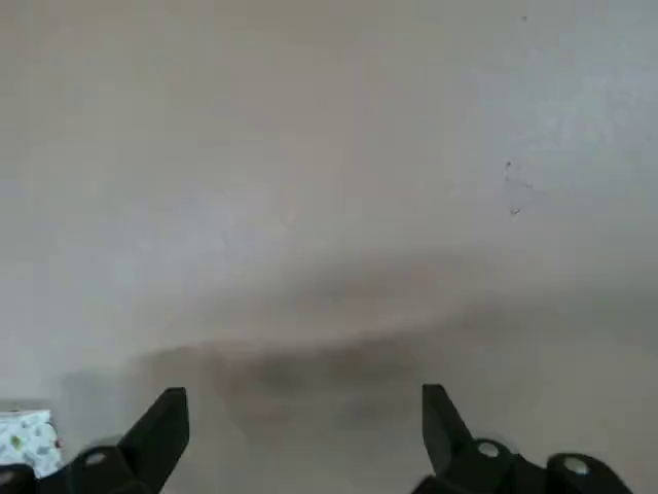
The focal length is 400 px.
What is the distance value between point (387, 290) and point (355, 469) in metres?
0.133

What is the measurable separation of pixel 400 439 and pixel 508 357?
0.302 ft

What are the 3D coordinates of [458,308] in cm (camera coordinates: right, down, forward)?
(8.0, 3.7, 25.0)

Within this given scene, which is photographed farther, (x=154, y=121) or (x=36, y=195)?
(x=36, y=195)

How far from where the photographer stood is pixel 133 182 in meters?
0.315

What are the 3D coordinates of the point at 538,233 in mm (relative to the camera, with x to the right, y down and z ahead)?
(122, -9, 232)

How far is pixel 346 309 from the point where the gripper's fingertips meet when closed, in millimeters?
119

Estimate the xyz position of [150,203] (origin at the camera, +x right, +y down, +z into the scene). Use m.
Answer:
(-0.141, -0.036, 0.312)

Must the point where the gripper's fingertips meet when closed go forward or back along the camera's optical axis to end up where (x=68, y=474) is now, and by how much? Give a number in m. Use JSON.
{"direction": "back", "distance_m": 0.064}

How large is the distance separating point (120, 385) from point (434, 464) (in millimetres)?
309

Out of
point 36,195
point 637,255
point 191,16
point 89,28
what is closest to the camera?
point 637,255

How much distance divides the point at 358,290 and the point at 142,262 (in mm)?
179

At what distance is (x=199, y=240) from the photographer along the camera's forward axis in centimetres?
30.2

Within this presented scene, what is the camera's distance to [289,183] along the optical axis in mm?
276

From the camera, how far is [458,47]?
234 mm

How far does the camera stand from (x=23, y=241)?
355 millimetres

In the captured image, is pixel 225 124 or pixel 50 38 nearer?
pixel 225 124

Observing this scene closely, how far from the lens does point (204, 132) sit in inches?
11.48

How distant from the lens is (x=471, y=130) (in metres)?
0.237

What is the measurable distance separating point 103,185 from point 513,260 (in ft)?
1.030

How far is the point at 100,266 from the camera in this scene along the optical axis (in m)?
0.334

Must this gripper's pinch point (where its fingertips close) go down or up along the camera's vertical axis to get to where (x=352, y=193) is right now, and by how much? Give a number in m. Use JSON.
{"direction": "up", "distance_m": 0.091}

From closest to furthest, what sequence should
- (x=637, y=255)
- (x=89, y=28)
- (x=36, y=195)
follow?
(x=637, y=255), (x=89, y=28), (x=36, y=195)

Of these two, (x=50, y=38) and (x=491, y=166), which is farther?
(x=50, y=38)

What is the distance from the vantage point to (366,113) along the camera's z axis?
255 mm

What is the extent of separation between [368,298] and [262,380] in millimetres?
105

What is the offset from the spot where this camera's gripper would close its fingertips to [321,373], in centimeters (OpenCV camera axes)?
(0.2, 3.4, 12.7)
